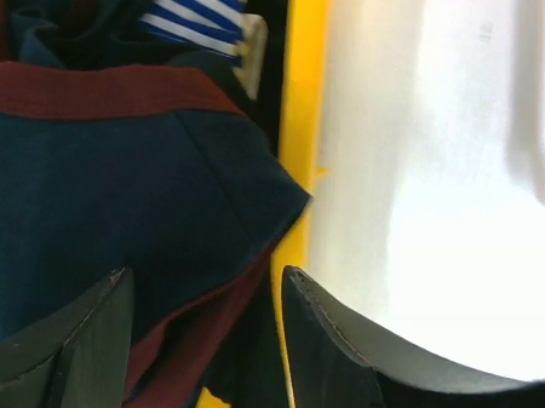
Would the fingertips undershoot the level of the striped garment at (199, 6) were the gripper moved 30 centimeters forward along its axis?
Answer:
No.
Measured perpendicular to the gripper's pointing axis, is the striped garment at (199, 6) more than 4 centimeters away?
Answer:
No.
